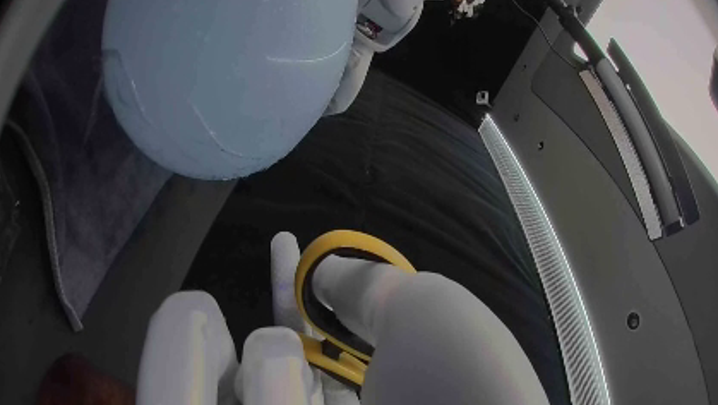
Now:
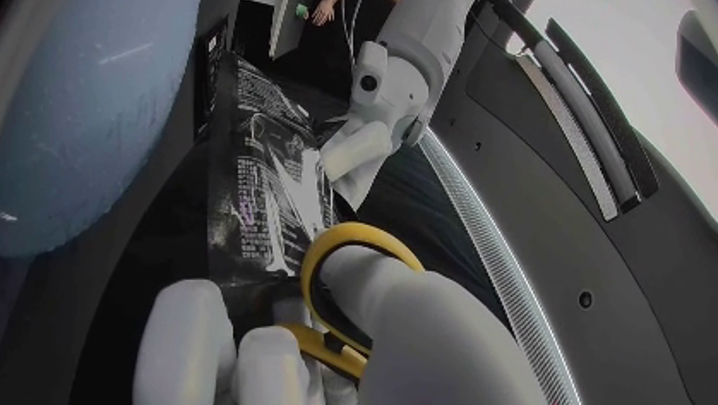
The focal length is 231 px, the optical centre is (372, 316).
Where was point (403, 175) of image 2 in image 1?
[465, 167]
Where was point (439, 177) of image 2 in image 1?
[500, 173]
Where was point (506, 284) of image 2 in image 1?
[557, 290]
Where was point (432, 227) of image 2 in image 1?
[489, 222]
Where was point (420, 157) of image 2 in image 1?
[482, 148]
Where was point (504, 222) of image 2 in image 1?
[561, 227]
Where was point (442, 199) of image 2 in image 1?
[501, 196]
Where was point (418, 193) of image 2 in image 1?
[478, 186]
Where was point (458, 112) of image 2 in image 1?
[523, 108]
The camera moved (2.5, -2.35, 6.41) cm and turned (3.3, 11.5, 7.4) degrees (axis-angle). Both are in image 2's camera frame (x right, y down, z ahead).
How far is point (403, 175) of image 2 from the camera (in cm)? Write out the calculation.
In image 1: (465, 167)
Lens distortion: too large to triangulate
Depth: about 169.1 cm
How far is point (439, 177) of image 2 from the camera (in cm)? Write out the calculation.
In image 1: (500, 173)
Lens distortion: too large to triangulate
Depth: about 208.3 cm
